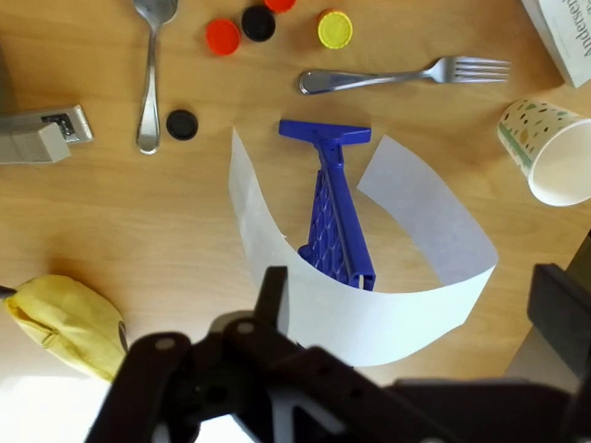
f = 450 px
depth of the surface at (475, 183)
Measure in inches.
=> Roughly 20.9 in.
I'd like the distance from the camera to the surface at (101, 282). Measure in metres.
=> Roughly 0.593 m.
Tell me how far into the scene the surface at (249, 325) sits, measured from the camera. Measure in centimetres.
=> Roughly 11.6 cm.
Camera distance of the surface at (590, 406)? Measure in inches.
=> Roughly 2.9 in.
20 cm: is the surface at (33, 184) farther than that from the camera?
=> Yes.
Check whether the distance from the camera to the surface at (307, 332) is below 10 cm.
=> No.
